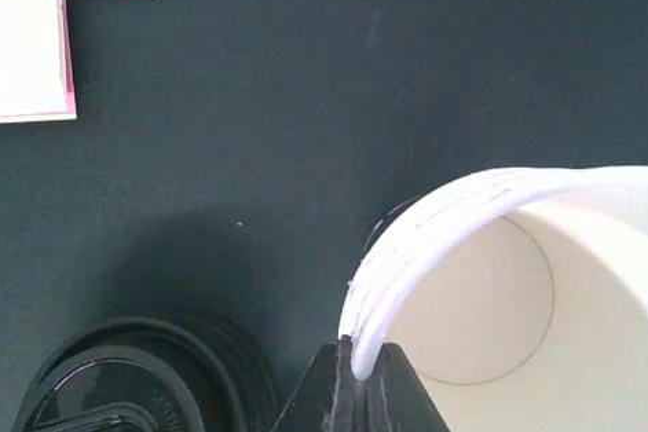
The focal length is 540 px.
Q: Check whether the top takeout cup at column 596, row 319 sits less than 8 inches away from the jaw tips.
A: yes
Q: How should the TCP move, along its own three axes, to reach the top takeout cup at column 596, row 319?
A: right 2.6 inches, down 1.0 inches and forward 1.7 inches
